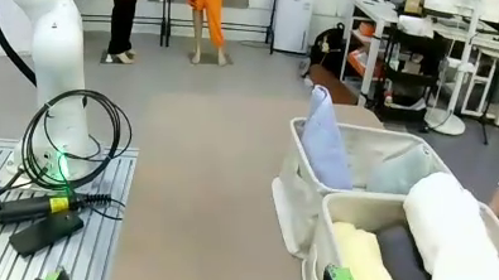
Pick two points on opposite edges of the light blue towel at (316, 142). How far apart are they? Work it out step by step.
Physical size ≈ 6.3 cm
Edges: (303, 146), (340, 136)
Apparent size = √((340 − 303)² + (146 − 136)²) = 38 px
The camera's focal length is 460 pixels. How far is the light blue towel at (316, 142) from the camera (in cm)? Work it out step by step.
Depth = focal length × physical size ÷ apparent size = 460 × 6.3 ÷ 38 = 76.3 cm
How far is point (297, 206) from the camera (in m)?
0.71
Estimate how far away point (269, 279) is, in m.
0.65
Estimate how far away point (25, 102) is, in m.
2.90
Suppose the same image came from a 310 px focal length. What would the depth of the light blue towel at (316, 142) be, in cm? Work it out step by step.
Depth = focal length × physical size ÷ apparent size = 310 × 6.3 ÷ 38 = 51.4 cm
